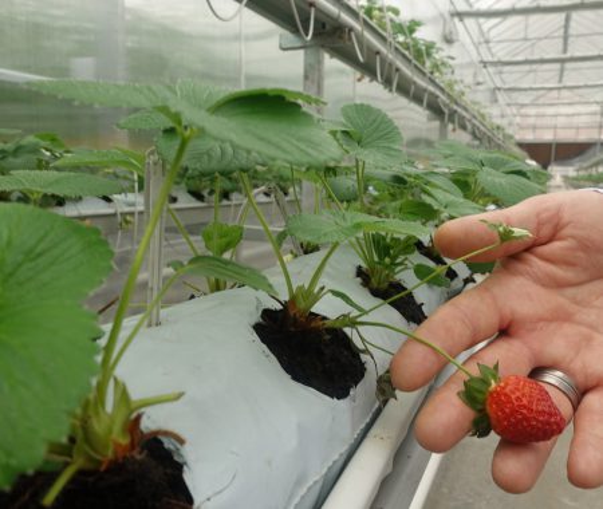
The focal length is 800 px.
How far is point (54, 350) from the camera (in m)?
0.215
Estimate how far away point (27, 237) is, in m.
0.240
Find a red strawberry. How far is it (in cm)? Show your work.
Location: (511, 407)
Edges: (465, 387), (563, 429)
Size in pixels = √((563 - 465)² + (429 - 387)²) = 107 px
True size ≈ 3.9 cm
Depth = focal length · true size / size in pixels = 800 · 3.9 / 107 = 29.2 cm
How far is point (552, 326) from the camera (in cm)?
41.4
